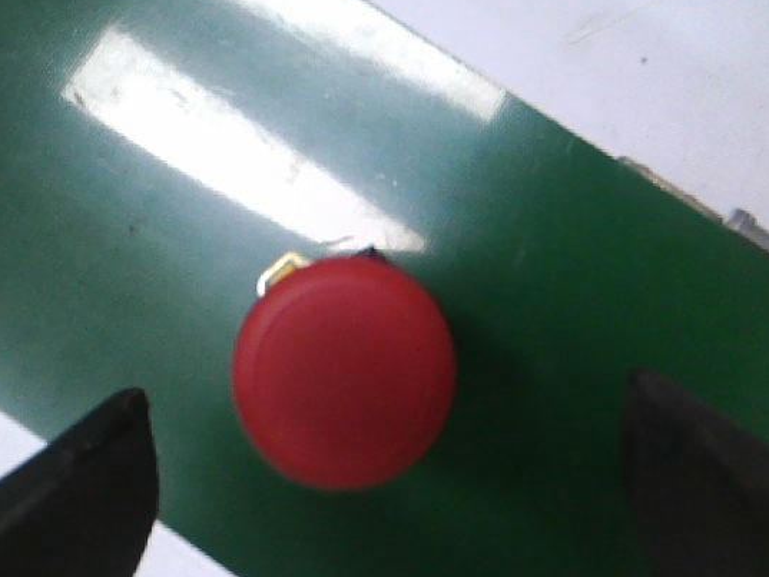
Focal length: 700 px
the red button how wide Roughly 3.8 centimetres.
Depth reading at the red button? Roughly 11.6 centimetres from the viewpoint.
